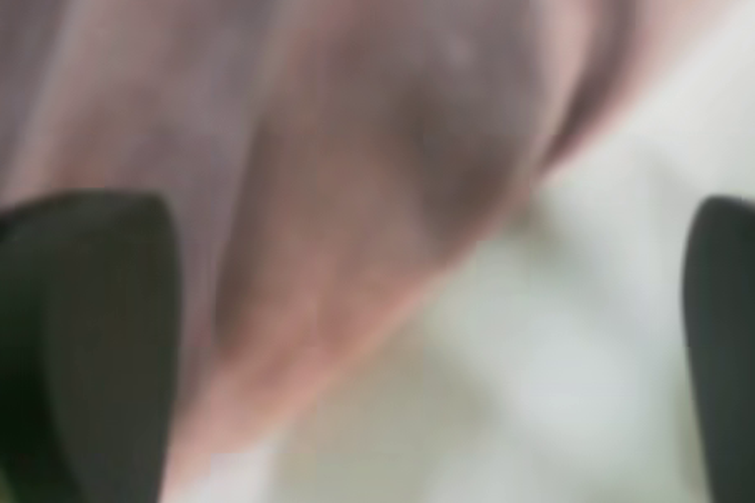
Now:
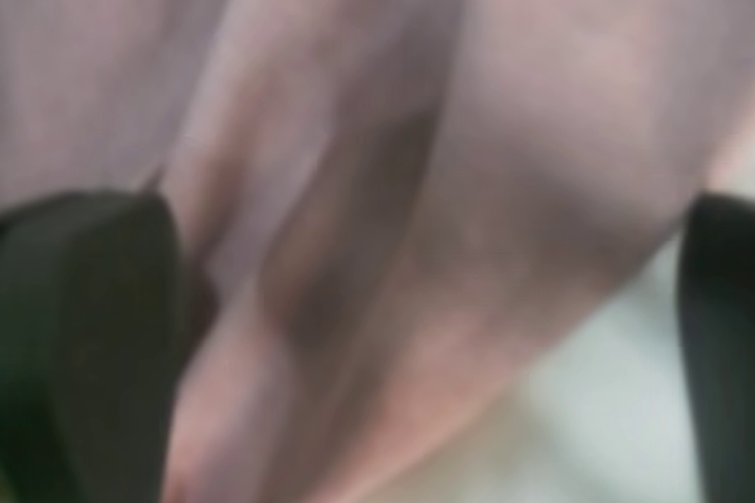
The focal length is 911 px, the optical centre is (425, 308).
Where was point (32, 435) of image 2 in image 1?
on the gripper
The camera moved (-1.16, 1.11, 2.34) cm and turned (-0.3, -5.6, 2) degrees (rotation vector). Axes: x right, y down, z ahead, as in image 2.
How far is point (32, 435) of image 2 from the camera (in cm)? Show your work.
Same point in image 1: it moves with the camera, so can't triangulate
Depth ≈ 7.6 cm
